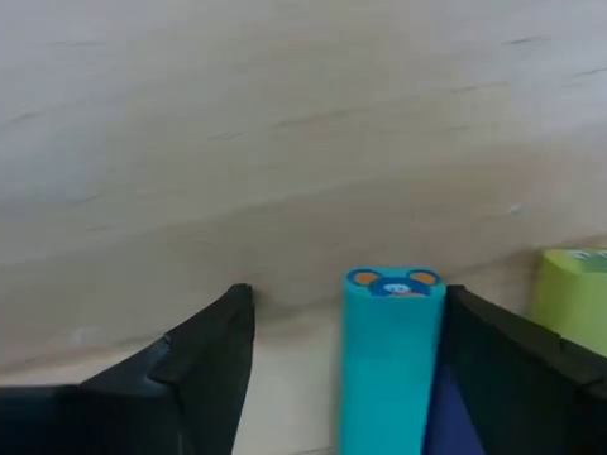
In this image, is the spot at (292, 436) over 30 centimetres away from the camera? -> no
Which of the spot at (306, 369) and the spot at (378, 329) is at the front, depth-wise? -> the spot at (378, 329)
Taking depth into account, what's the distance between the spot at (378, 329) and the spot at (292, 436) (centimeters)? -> 6.0 centimetres
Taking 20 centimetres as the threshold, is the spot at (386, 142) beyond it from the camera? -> no
